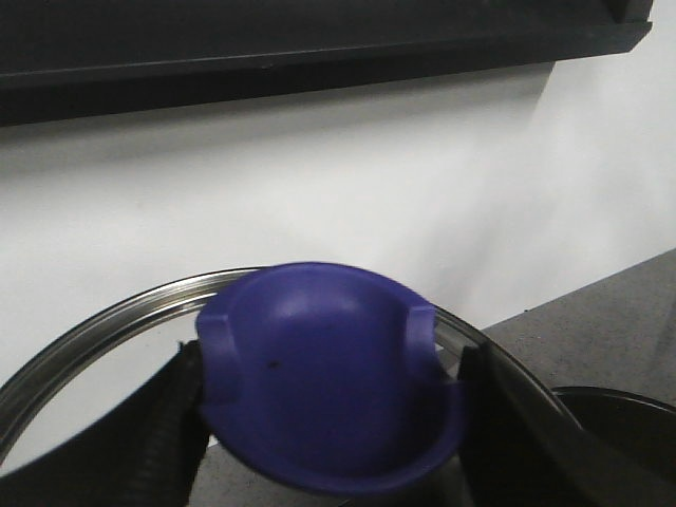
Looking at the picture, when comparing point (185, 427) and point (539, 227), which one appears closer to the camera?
point (185, 427)

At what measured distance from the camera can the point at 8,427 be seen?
14.4cm

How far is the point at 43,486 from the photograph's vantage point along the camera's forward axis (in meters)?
0.062

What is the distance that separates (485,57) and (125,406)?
0.316 m

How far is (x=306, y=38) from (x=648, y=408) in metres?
0.307

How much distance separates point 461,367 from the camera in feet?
0.360

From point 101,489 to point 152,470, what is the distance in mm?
17

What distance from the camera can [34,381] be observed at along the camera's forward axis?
0.508 ft

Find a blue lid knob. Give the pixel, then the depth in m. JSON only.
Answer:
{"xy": [321, 387], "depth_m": 0.117}

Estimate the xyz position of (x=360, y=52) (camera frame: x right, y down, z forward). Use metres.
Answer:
(0.012, -0.097, 0.282)

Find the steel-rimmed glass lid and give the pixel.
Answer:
(96, 339)

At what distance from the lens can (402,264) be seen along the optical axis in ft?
1.509

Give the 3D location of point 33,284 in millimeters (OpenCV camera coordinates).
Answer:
(-176, 30, 304)

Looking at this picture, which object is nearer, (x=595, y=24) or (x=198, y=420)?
(x=198, y=420)

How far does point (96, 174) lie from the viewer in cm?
29.9

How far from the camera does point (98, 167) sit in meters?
0.298

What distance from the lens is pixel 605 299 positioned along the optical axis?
0.631m

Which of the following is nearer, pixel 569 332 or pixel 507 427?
pixel 507 427

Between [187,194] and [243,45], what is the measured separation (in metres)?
0.114
